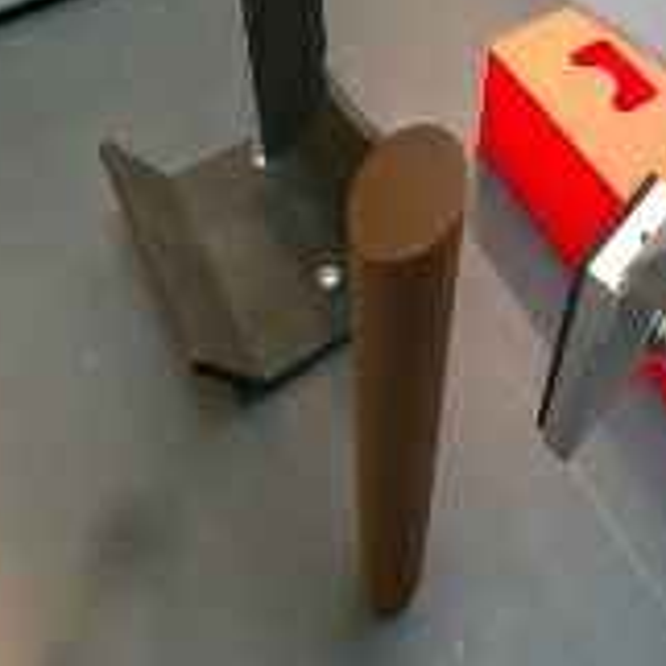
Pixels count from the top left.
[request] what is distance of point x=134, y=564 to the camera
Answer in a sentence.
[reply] The distance from the camera to point x=134, y=564 comes out to 0.262 metres.
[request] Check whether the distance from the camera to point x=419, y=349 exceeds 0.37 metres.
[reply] No.
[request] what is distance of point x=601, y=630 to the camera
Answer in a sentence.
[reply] Relative to the camera, point x=601, y=630 sits at a depth of 0.236 metres.
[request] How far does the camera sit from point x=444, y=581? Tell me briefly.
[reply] By my estimate, point x=444, y=581 is 0.249 metres from the camera.
